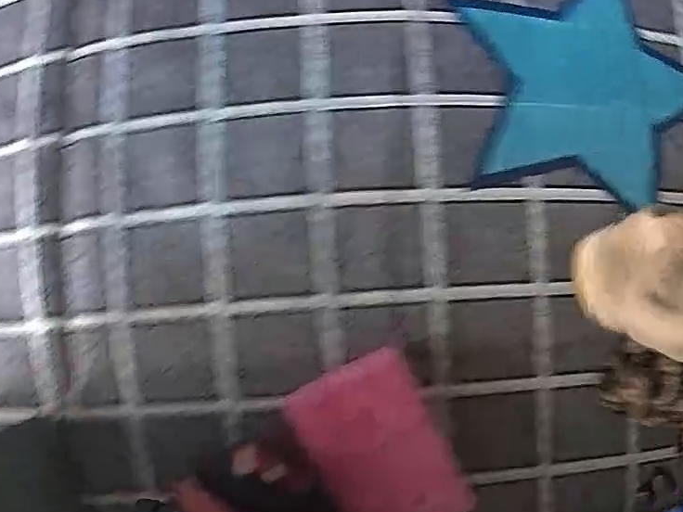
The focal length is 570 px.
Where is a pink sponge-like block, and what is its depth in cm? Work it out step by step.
Position in the image: (363, 428)
Opposite edges: (323, 481), (432, 424)
Apparent size = sqrt((432 - 323)^2 + (481 - 424)^2) = 123 px
Real size ≈ 4.6 cm
Distance from the camera = focal length * real size / apparent size = 570 * 4.6 / 123 = 21.3 cm
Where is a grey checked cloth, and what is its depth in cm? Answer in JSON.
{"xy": [156, 113], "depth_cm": 20.9}
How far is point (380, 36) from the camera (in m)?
0.22
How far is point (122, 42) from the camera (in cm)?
20.2
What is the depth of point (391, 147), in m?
0.22
